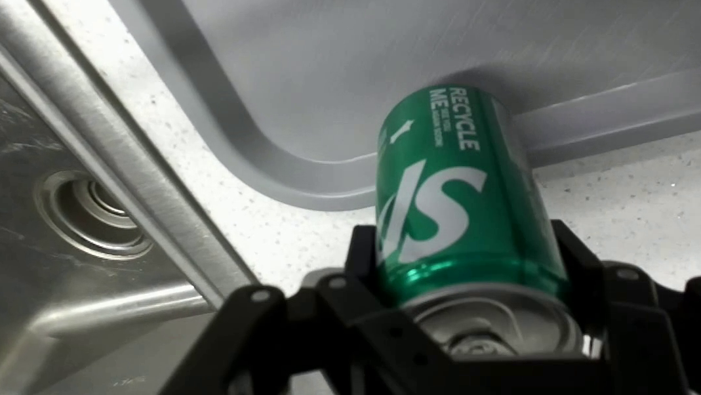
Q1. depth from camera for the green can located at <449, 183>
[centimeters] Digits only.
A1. 14.5

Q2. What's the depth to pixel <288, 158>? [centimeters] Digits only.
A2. 24.0

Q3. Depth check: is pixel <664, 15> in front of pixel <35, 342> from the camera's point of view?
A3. yes

